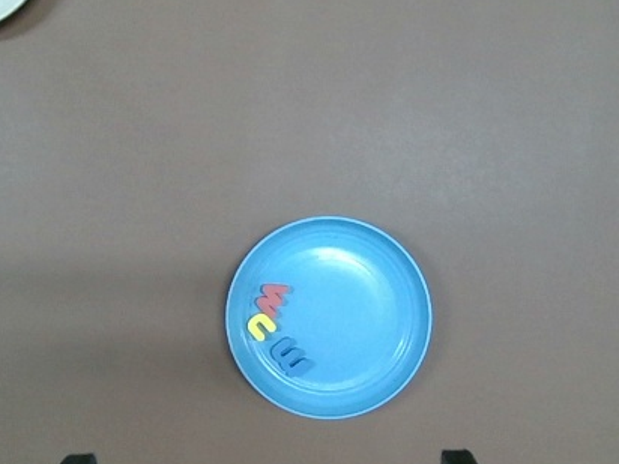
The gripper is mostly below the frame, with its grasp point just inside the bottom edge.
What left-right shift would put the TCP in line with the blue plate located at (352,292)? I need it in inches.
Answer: 2.2 inches to the right
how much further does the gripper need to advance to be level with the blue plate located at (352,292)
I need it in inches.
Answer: 16.1 inches
